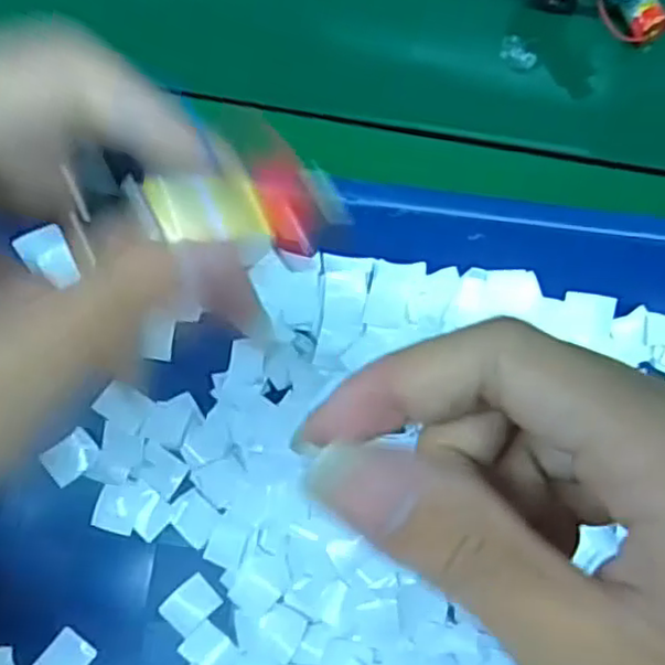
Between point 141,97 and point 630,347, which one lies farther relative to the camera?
point 630,347

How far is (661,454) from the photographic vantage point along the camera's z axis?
0.11m

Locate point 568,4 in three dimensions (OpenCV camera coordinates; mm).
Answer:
(106, -146, 331)

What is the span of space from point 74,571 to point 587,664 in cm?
21.8

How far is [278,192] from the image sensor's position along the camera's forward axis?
0.15m

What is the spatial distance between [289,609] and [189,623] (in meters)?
0.04

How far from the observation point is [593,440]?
0.12 m

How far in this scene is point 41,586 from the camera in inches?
10.95

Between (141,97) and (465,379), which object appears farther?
(141,97)

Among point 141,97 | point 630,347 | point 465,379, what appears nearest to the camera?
point 465,379

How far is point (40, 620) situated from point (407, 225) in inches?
7.85

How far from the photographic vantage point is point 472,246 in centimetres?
27.8

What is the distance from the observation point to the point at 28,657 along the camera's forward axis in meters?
0.27

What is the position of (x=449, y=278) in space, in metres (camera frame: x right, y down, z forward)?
(0.047, -0.021, 0.290)

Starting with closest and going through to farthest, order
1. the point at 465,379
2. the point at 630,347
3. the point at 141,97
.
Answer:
the point at 465,379 < the point at 141,97 < the point at 630,347

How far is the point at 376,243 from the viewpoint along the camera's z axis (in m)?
0.28

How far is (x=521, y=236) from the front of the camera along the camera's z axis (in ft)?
0.90

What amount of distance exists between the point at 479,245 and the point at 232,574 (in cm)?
15.4

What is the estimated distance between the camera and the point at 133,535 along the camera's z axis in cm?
27.9

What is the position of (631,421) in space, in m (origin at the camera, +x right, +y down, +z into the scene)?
(0.050, 0.015, 0.117)

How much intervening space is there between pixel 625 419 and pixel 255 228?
0.262 ft

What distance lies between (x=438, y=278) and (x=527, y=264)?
36 mm
